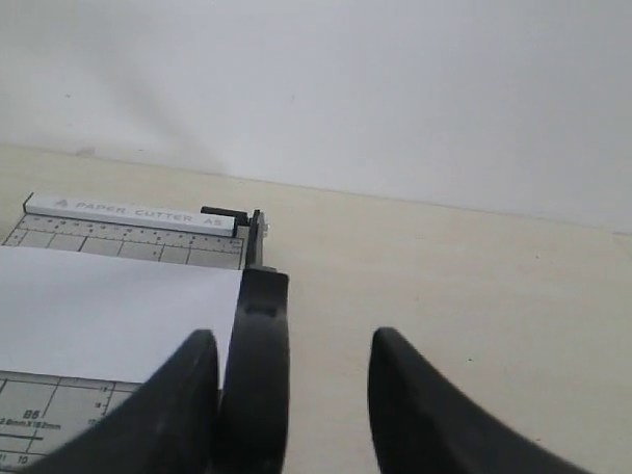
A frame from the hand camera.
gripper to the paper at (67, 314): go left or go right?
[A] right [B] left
B
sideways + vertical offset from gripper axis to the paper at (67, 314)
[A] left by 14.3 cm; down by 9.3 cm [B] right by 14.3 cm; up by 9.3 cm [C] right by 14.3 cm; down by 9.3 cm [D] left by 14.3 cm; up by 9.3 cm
A
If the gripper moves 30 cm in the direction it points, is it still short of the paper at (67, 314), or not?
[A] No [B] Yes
A
